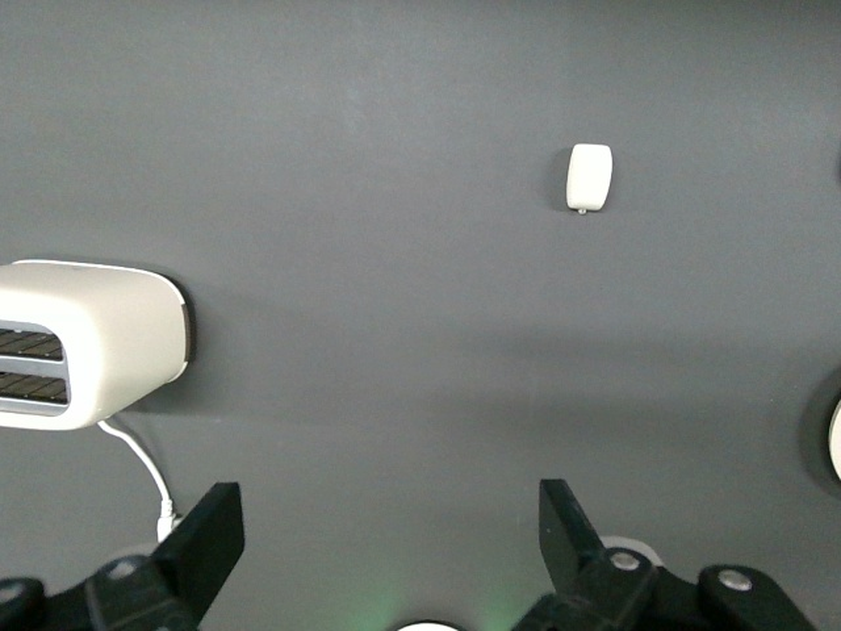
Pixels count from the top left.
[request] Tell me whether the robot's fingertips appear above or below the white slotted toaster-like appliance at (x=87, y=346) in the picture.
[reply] below
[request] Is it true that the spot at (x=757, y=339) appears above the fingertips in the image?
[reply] yes
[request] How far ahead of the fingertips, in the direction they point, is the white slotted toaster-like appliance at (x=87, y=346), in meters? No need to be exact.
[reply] 0.27
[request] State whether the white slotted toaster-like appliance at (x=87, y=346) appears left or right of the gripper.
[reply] left
